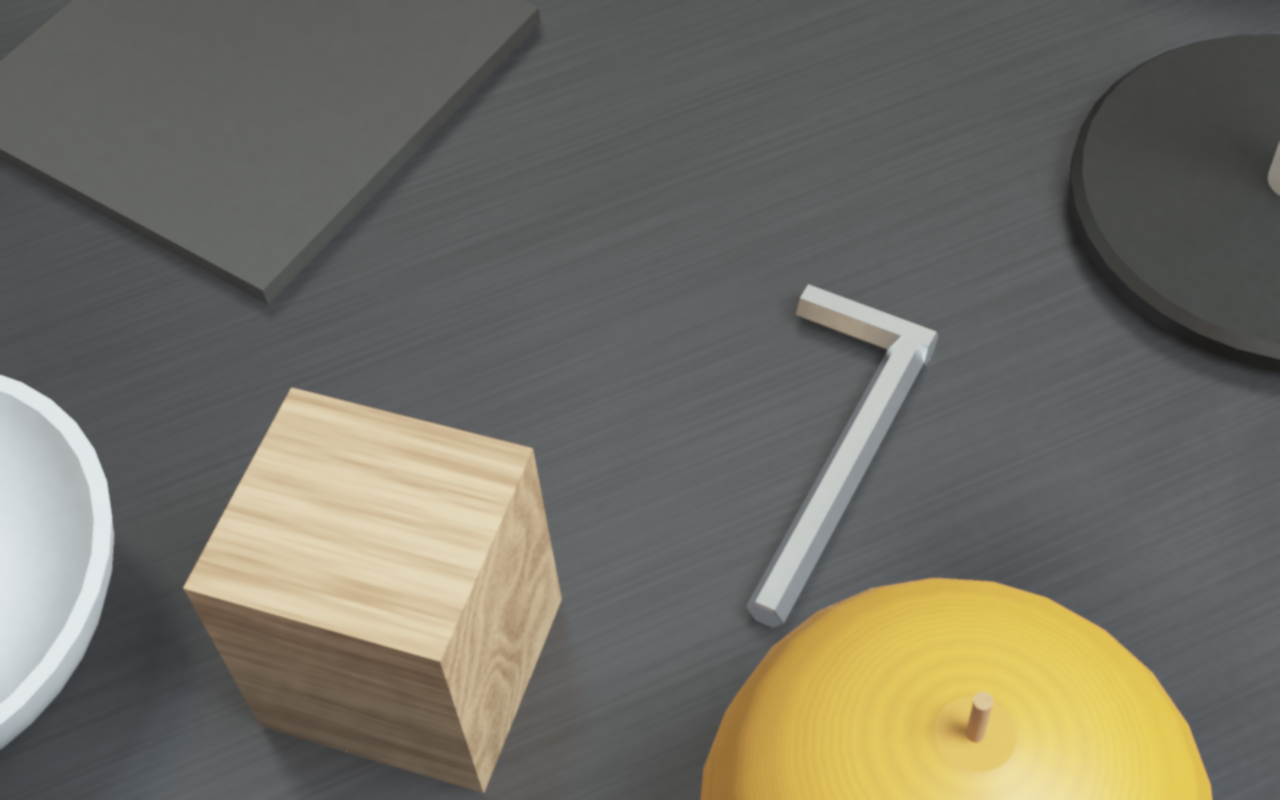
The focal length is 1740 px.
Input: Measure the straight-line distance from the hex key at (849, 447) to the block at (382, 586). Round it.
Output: 10 centimeters
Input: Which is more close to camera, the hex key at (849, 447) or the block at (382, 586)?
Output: The block
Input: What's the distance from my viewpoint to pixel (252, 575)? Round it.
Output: 27 centimeters
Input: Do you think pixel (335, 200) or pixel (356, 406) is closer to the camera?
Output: Pixel (356, 406)
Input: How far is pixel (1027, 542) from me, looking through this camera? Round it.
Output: 33 centimeters
